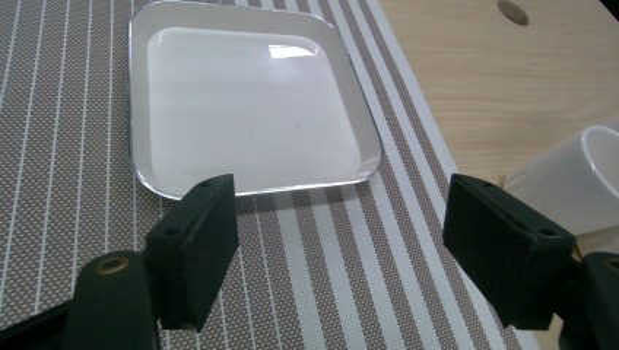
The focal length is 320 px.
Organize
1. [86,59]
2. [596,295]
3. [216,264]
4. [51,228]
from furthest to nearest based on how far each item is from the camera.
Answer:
[86,59] > [51,228] > [216,264] > [596,295]

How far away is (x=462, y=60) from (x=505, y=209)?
0.972ft

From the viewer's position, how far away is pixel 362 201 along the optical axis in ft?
0.69

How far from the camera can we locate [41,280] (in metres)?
0.14

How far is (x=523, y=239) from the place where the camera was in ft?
0.23

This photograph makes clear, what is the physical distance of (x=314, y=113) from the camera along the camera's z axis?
230 millimetres

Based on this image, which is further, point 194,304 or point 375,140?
point 375,140

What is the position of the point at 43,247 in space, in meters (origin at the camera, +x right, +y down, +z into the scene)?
(-0.126, 0.034, 0.148)

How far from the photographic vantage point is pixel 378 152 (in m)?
0.21

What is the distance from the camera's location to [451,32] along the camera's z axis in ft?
1.12

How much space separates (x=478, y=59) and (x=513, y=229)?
0.32m

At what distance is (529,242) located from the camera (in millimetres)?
67

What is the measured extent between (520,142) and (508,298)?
269 millimetres

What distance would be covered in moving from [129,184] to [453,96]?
10.64 inches

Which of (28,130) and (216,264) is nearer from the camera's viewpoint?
(216,264)

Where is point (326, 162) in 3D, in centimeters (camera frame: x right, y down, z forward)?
(1.1, -0.8, 21.3)

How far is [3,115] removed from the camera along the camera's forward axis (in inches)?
6.65
